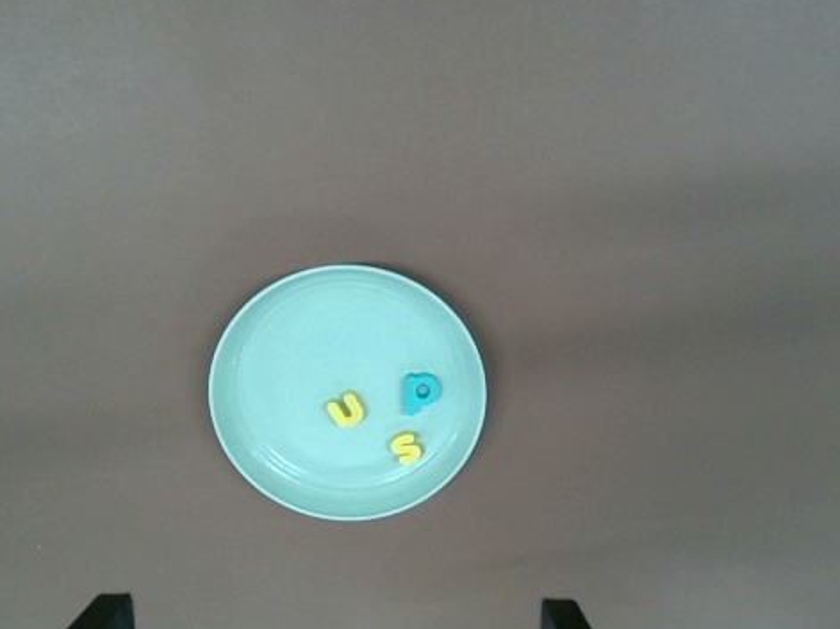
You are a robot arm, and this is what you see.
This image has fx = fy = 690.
What would you say the width of the green plate is? Answer in meters. Tell me briefly. Answer: About 0.197 m, judging by the image.
